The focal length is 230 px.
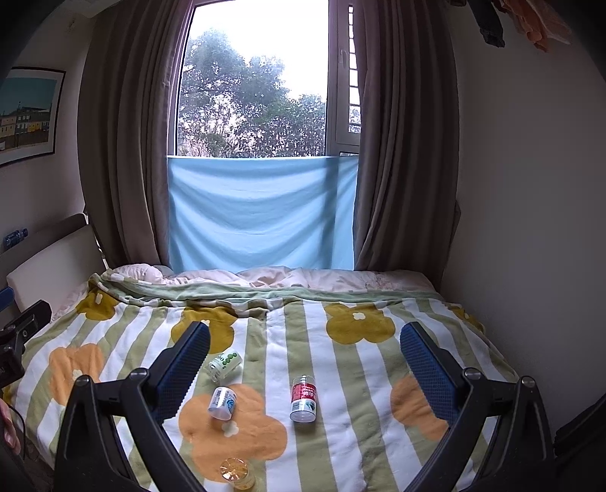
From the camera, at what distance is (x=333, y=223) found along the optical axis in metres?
1.15

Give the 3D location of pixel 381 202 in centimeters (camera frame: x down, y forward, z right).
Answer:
(-22.0, 88.2, 30.6)

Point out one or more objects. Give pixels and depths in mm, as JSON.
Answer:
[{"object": "blanket", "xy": [341, 435], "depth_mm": 437}]

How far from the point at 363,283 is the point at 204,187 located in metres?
0.92

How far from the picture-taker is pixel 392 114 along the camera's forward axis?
0.72m

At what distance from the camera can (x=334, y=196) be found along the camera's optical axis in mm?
1098

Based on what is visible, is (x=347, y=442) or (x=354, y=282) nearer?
(x=347, y=442)

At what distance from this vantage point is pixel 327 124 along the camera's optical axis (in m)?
0.96

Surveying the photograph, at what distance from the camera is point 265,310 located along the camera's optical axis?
0.84 meters

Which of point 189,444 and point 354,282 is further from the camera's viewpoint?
point 354,282

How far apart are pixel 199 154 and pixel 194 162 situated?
0.06m

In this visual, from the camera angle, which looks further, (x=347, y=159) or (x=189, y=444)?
(x=347, y=159)

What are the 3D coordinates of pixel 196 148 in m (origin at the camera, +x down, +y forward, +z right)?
(-0.581, 1.048, -0.572)

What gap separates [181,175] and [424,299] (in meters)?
1.31

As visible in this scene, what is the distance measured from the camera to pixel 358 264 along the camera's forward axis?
3.467ft

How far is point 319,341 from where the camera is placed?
71.0 centimetres

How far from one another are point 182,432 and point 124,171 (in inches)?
44.88

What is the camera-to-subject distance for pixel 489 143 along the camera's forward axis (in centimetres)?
54.4
